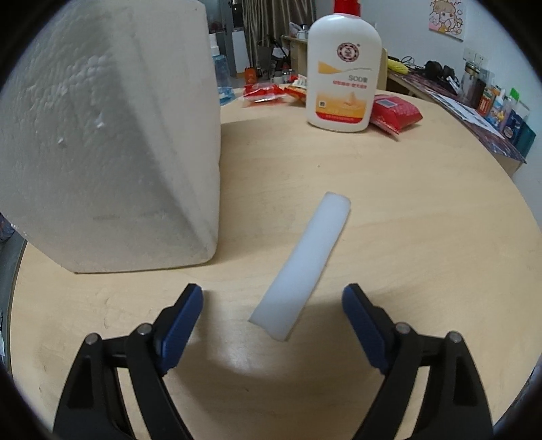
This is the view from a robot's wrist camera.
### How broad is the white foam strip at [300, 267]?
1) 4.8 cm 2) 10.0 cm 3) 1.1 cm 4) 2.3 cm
4

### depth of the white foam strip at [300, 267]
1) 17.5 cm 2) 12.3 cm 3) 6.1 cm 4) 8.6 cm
2

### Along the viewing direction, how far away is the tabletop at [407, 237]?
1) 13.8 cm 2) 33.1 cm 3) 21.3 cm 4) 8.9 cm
1

